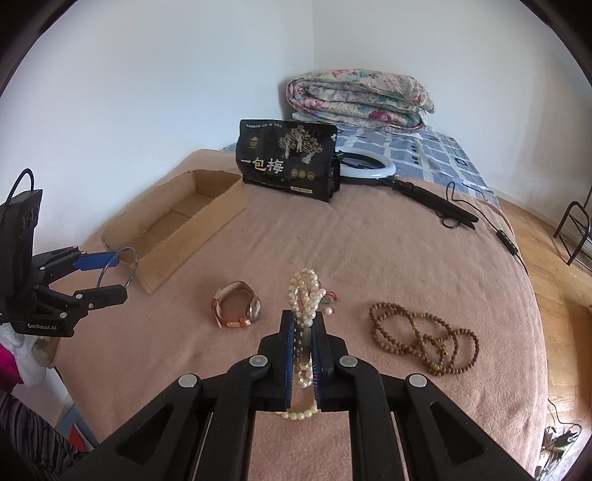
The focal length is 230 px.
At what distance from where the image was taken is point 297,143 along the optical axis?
0.410m

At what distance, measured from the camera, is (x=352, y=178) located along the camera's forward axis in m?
0.477

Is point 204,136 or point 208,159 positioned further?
point 204,136

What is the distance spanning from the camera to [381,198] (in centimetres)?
45.3

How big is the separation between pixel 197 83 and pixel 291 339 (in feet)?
2.773

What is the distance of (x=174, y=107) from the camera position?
52.4 cm

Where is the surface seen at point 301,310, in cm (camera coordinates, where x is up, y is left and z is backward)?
(-2.9, -0.2, -12.2)

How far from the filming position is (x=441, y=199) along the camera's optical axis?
16.01 inches

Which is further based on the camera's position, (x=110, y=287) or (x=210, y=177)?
(x=210, y=177)

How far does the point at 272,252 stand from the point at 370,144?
694mm

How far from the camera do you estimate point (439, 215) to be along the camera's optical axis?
41.1 cm

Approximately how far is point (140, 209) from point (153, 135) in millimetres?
318

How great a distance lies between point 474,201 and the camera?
1.486 feet

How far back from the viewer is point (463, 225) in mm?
386

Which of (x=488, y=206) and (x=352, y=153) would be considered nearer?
(x=488, y=206)

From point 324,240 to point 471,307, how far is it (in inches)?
9.89

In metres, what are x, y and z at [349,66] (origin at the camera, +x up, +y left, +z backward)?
(1.271, -0.350, -1.096)
